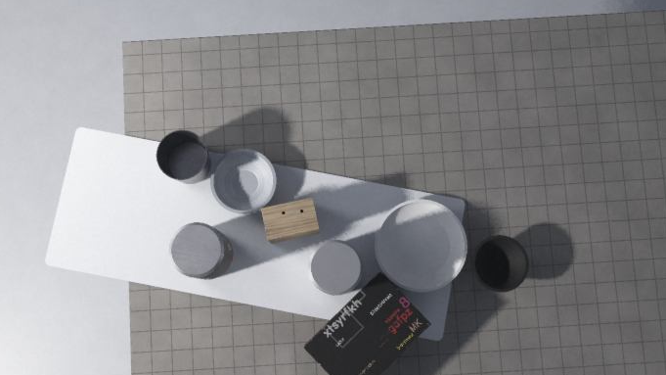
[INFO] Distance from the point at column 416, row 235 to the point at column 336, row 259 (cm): 16.4
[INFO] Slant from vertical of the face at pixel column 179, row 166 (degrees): 90
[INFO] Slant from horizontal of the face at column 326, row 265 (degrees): 0
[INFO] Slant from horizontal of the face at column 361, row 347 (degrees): 0
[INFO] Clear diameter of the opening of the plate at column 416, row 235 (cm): 12.6
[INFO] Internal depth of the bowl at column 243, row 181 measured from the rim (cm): 2.3
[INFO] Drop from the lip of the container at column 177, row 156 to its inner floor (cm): 6.3
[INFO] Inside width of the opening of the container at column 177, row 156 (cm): 6.9
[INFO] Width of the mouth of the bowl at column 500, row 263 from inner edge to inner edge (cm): 7.2
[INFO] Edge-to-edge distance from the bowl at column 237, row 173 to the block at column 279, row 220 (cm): 0.7
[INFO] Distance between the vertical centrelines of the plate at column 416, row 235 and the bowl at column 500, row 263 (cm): 11.3
